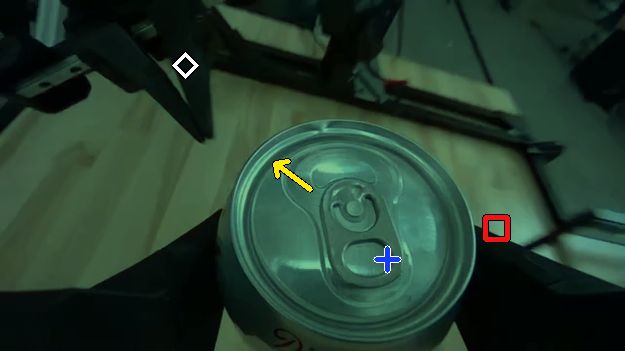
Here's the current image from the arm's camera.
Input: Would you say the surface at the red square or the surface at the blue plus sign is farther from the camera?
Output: surface at the red square
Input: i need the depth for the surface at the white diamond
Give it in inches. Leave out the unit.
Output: 7.0
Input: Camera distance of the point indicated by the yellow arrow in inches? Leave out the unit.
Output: 3.3
